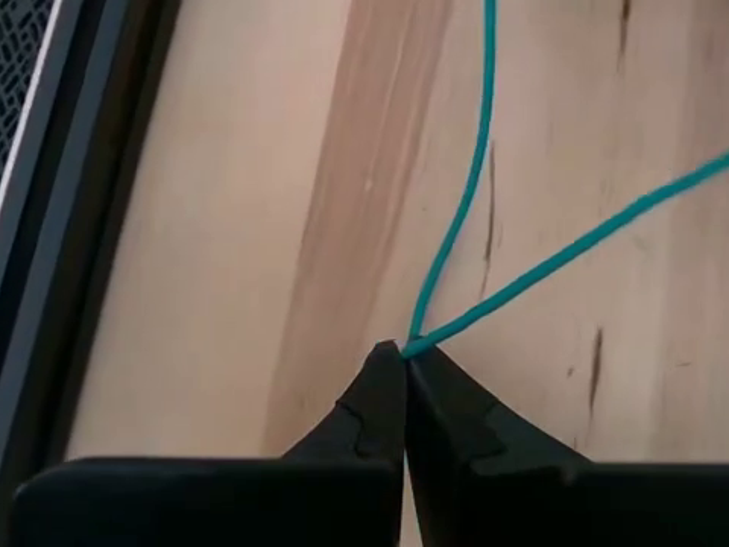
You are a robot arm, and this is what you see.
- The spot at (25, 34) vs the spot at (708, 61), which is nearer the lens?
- The spot at (708, 61)
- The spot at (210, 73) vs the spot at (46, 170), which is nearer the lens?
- The spot at (46, 170)
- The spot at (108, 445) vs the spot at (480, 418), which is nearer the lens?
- The spot at (480, 418)
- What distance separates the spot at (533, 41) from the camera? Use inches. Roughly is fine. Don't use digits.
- Five inches
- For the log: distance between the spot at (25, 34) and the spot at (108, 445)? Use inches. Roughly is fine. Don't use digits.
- Fifteen inches
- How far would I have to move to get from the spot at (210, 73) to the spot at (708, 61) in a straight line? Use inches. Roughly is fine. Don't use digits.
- Five inches
